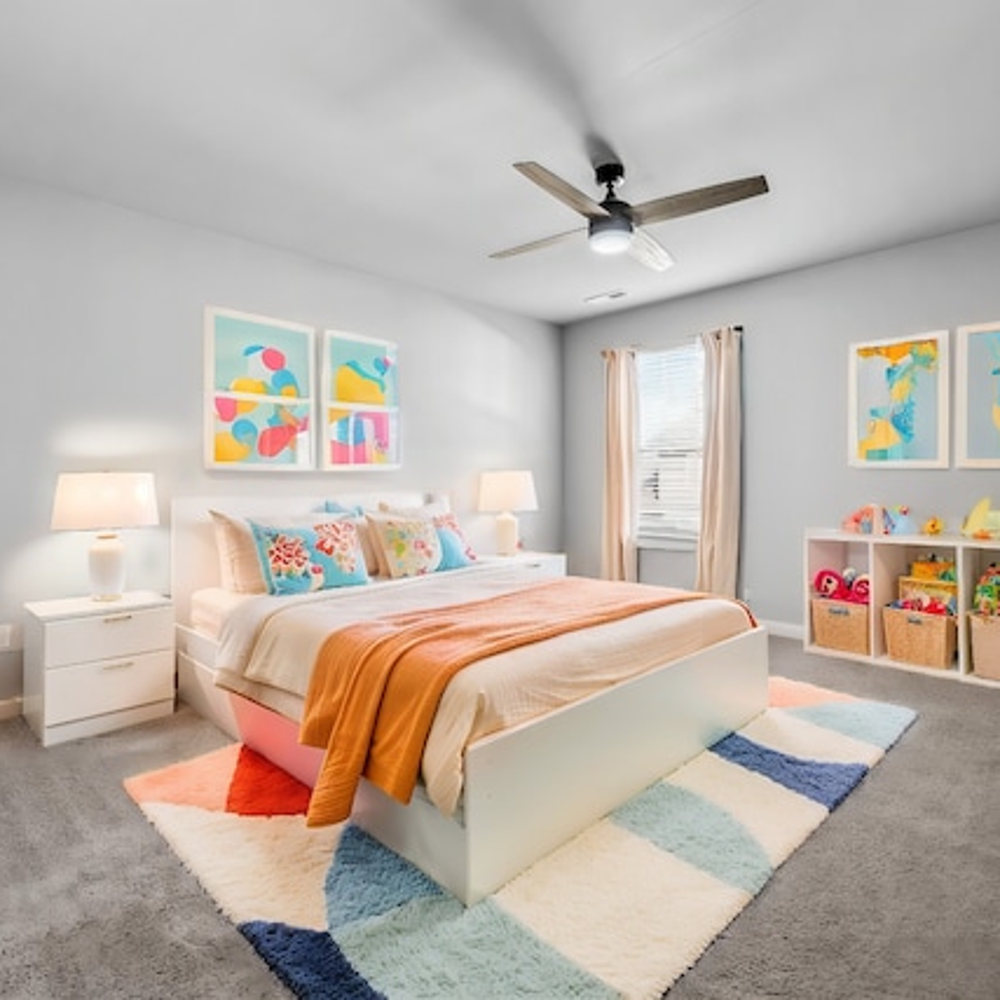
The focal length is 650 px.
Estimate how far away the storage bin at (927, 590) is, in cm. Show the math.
Endpoints: (897, 587), (957, 591)
True size ≈ 34.6 cm
Size in pixels = sqrt((957 - 897)^2 + (591 - 587)^2) = 60 px
Distance = focal length * true size / size in pixels = 650 * 34.6 / 60 = 374.8 cm
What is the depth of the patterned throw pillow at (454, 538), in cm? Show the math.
Endpoints: (447, 512), (453, 569)
True size ≈ 34.3 cm
Size in pixels = sqrt((453 - 447)^2 + (569 - 512)^2) = 57 px
Distance = focal length * true size / size in pixels = 650 * 34.3 / 57 = 391.1 cm
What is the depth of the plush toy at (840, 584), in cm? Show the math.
Endpoints: (811, 582), (870, 589)
True size ≈ 37.1 cm
Size in pixels = sqrt((870 - 811)^2 + (589 - 582)^2) = 59 px
Distance = focal length * true size / size in pixels = 650 * 37.1 / 59 = 408.7 cm
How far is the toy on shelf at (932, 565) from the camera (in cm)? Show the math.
Endpoints: (909, 565), (956, 570)
True size ≈ 27.3 cm
Size in pixels = sqrt((956 - 909)^2 + (570 - 565)^2) = 47 px
Distance = focal length * true size / size in pixels = 650 * 27.3 / 47 = 377.6 cm
